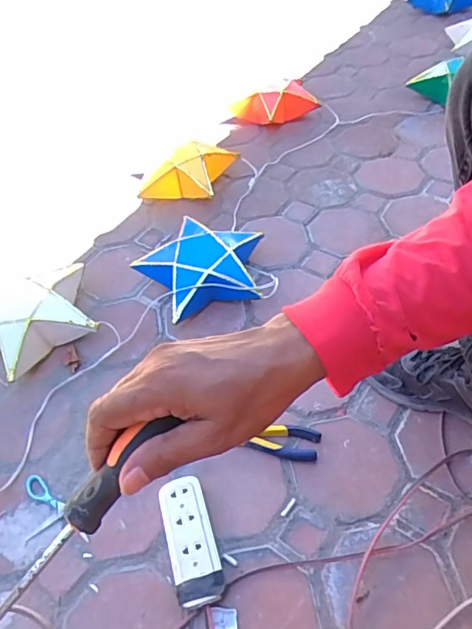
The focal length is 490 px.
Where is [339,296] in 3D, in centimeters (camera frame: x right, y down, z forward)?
(6.5, -1.1, 30.7)

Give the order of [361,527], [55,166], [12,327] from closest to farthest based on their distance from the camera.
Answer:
[361,527], [12,327], [55,166]

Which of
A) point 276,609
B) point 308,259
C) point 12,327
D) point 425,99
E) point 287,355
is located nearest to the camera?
point 287,355

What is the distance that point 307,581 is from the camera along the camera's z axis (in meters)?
0.607

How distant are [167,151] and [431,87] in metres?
0.781

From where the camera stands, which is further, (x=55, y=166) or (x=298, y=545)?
(x=55, y=166)

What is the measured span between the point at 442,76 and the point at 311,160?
1.443 feet

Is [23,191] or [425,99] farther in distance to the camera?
[425,99]

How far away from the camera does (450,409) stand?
0.721 meters

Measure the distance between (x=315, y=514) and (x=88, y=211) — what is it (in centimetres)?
104.9

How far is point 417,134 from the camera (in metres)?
1.263

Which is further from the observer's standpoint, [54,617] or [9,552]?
[9,552]

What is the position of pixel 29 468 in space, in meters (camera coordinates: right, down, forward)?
(-0.315, 0.235, 0.745)

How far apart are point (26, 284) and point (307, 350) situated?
717mm

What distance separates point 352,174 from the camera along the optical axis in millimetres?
1174

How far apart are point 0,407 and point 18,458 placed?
11.4 cm

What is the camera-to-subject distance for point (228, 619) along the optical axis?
0.582m

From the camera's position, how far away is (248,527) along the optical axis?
0.653 m

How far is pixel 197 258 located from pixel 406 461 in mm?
483

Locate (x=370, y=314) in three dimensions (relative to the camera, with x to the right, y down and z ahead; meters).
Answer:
(0.081, 0.000, 0.293)

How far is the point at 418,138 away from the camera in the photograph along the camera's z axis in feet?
4.081

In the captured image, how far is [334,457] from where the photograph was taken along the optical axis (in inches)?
27.85

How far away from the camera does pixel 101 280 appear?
100.6cm
